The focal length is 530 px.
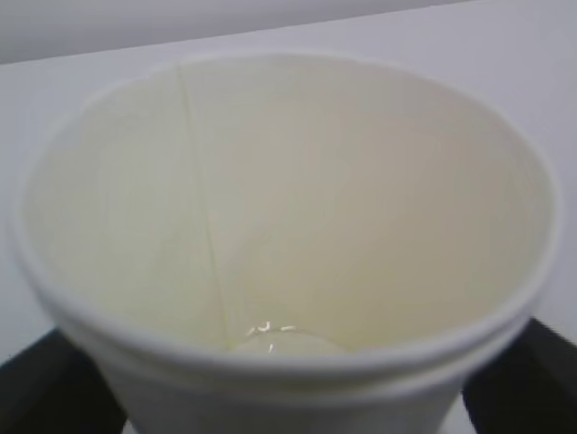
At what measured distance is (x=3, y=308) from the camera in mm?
157

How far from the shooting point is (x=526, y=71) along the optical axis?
0.883ft

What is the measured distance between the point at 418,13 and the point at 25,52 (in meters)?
0.235

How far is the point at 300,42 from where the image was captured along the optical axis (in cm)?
29.7

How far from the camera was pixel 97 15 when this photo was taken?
294 mm

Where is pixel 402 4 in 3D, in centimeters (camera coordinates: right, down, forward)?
(7.6, -14.2, 35.0)

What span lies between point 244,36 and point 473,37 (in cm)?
13.2

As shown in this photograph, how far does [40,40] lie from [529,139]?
25.9 cm

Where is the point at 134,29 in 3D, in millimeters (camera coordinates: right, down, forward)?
(-90, -109, 306)

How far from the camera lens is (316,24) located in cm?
31.4

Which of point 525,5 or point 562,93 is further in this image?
point 525,5

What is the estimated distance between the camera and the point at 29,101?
0.246 metres

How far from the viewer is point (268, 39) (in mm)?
298

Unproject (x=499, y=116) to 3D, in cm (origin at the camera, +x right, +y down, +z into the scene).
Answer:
(9.3, -4.4, 23.2)

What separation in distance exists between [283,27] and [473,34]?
11.1cm

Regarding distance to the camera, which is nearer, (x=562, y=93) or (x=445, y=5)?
(x=562, y=93)

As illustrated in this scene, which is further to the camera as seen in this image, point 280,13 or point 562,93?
point 280,13

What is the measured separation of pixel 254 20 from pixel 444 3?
5.35 inches

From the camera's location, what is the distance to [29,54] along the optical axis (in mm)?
298

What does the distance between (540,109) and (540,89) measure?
0.066 feet

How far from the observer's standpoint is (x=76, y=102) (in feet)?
0.804
